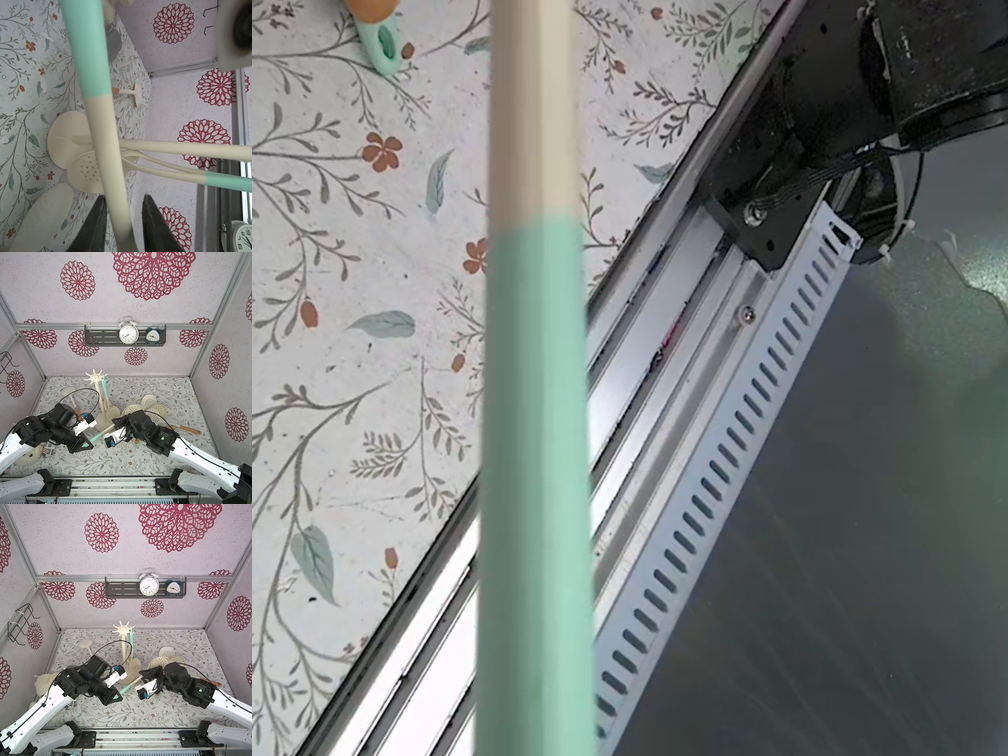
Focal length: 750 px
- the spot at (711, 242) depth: 0.44 m
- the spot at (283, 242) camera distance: 0.30 m
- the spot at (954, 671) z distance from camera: 0.54 m
